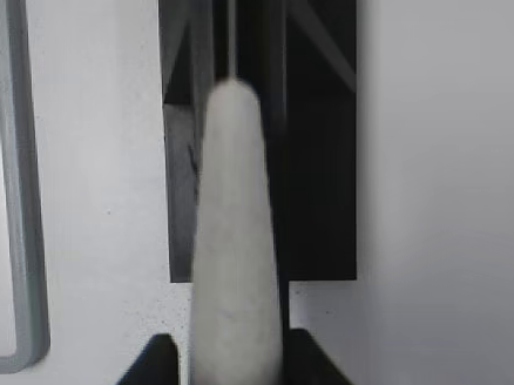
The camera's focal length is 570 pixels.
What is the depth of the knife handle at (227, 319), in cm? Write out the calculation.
Real size ≈ 1.6 cm
Opposite edges: (190, 319), (281, 319)
Size in the image = 281 - 190 = 91 px
Depth = focal length * real size / size in the image = 570 * 1.6 / 91 = 10.0 cm
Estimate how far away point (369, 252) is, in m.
0.239
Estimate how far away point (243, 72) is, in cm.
11.3
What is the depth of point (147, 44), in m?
0.234
